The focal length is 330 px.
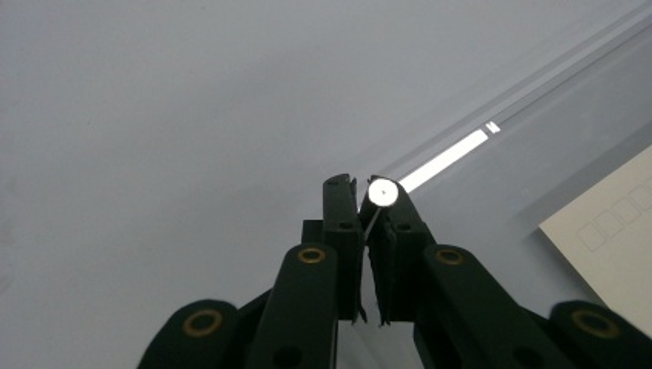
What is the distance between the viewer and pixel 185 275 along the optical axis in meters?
0.132

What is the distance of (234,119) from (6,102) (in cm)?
11.5

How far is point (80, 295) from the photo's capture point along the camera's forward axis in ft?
0.423

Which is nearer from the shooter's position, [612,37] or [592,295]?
[592,295]

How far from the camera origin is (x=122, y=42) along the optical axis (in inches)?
7.17

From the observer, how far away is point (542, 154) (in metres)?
0.156

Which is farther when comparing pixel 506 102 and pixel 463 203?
pixel 506 102

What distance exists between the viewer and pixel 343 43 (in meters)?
0.182

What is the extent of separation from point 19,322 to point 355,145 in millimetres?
151

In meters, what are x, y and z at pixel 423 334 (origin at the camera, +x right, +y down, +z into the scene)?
(0.021, 0.033, 0.073)

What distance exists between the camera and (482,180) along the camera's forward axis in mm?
150

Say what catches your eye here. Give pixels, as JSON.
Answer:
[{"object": "small round stud", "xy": [383, 191]}]

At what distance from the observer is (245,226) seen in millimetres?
141

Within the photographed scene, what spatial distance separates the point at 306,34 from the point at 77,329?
172 mm

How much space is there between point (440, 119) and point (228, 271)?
0.120m

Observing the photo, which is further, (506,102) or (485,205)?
(506,102)

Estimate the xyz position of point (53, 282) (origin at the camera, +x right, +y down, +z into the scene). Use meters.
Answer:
(-0.108, 0.039, 0.131)

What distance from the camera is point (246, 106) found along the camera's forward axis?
165 millimetres
